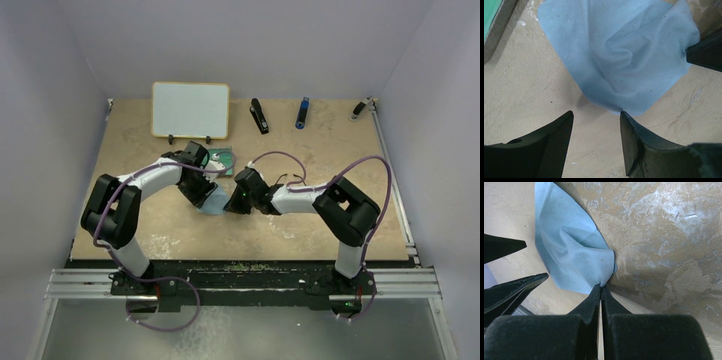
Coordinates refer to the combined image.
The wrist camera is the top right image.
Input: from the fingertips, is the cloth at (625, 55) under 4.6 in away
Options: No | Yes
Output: Yes
